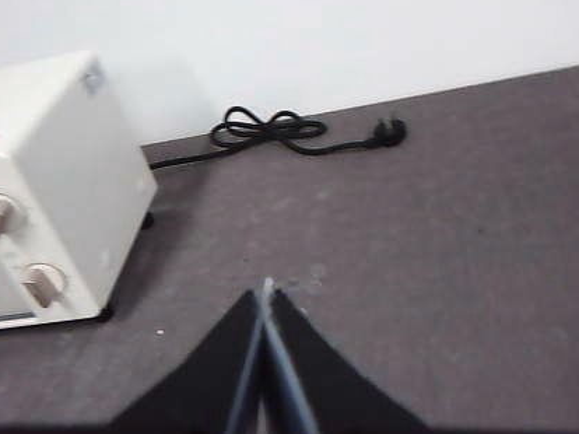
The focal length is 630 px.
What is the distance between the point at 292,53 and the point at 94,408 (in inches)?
18.77

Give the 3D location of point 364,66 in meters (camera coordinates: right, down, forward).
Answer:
(0.095, -0.190, 0.791)

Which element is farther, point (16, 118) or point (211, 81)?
point (211, 81)

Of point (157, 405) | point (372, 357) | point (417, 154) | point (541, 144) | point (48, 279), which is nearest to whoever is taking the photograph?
point (157, 405)

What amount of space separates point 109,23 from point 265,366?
29.22 inches

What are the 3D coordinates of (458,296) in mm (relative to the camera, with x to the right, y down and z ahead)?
(137, 64, 524)

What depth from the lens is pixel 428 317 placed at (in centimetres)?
51.4

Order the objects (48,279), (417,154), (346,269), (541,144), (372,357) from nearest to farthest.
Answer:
(372,357) → (48,279) → (346,269) → (541,144) → (417,154)

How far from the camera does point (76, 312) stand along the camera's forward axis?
0.567 meters

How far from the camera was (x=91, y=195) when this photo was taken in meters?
0.581

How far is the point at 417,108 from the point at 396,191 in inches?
6.73

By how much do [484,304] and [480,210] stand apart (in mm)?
121

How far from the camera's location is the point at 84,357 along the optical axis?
0.570 m

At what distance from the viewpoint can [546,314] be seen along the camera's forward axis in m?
0.489

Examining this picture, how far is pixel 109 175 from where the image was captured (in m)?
0.619

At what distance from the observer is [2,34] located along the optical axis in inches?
30.86

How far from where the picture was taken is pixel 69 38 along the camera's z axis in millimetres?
784

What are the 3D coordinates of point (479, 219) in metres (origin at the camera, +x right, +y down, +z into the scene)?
(0.175, 0.002, 0.592)

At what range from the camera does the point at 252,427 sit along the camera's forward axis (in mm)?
112

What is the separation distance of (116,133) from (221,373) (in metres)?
0.586

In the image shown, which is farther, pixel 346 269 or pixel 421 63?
pixel 421 63

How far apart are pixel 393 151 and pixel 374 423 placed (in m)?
0.654
